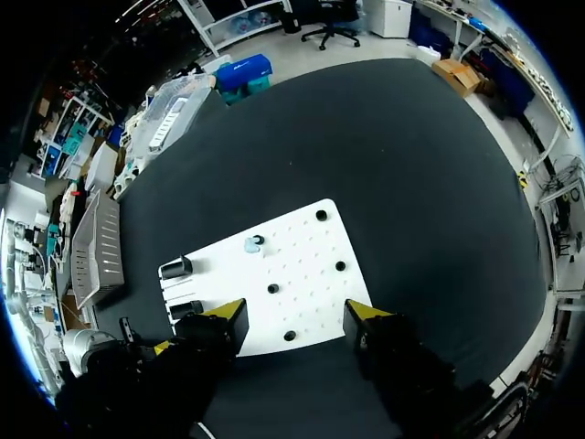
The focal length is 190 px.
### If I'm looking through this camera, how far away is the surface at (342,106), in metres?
The camera is 0.259 m from the surface at (342,106).

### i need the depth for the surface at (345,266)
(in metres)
That's 0.207 m.

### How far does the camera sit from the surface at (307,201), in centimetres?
24.0 cm.

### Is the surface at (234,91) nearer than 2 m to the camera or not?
yes

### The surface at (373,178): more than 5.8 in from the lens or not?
yes

